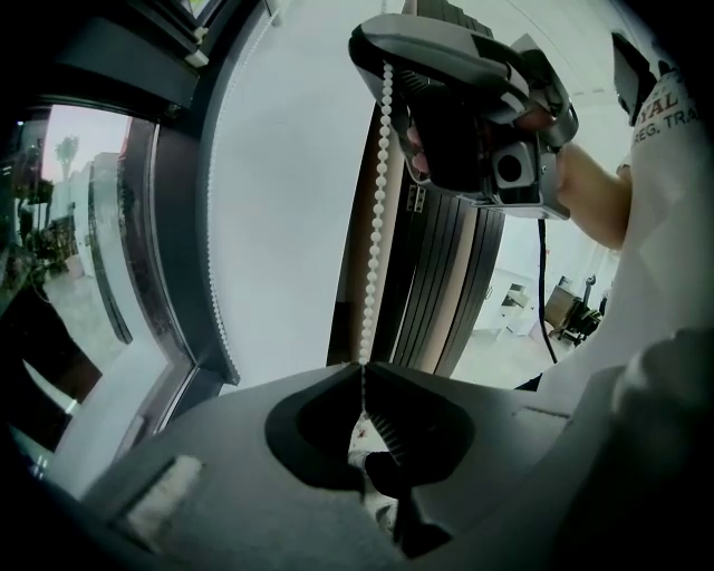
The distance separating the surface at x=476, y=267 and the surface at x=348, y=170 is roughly 0.519 metres.
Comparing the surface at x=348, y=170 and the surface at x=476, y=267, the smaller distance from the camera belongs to the surface at x=348, y=170.
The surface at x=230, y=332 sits 0.326 metres from the camera.
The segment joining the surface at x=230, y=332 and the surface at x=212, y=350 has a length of 0.077 metres.
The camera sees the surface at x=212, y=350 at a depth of 0.316 metres.
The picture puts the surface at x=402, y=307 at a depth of 0.396 metres.
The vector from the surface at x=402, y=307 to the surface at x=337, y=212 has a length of 0.263 metres.
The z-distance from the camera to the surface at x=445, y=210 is 0.418 metres.
